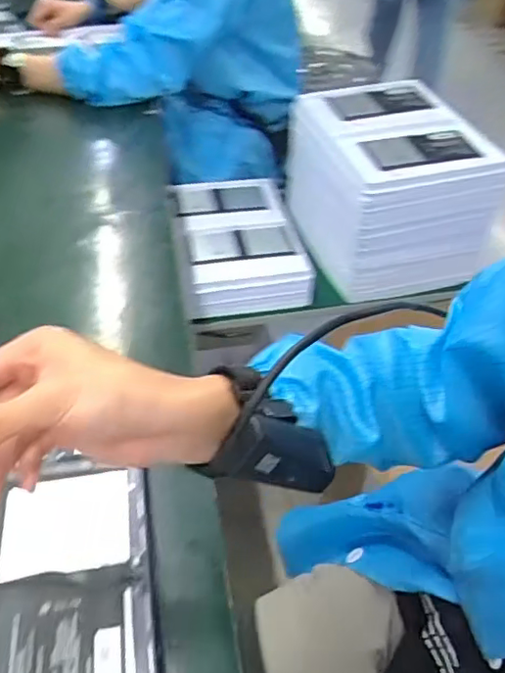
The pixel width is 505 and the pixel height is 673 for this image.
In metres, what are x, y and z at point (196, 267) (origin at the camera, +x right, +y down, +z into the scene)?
(-0.091, -0.111, 0.959)

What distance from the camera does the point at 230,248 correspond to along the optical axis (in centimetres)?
101.1

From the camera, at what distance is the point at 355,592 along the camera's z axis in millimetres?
548

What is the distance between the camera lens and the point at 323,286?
977mm

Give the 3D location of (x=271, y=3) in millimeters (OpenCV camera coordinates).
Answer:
(35, -613, 1088)

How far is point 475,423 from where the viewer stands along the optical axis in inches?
15.77

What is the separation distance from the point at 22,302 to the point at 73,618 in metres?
0.385

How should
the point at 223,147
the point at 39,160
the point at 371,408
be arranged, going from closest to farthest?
1. the point at 371,408
2. the point at 39,160
3. the point at 223,147

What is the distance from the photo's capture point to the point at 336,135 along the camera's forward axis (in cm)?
98.2

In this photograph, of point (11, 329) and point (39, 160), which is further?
point (39, 160)

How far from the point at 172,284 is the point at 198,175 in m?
0.603

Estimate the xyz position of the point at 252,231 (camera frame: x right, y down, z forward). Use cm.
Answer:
(-0.1, -18.7, 105.3)

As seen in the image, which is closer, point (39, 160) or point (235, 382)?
point (235, 382)

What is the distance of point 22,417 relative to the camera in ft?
0.942

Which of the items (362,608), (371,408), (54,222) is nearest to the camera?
(371,408)

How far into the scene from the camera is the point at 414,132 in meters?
0.972

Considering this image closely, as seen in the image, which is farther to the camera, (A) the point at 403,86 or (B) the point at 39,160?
(A) the point at 403,86

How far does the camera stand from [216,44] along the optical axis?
105.0cm

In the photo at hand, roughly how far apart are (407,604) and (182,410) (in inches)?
12.79

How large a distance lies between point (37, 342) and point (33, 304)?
353mm

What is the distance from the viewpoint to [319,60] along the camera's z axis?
5.892 ft

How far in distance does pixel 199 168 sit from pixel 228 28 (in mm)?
256

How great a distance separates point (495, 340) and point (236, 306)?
639 mm
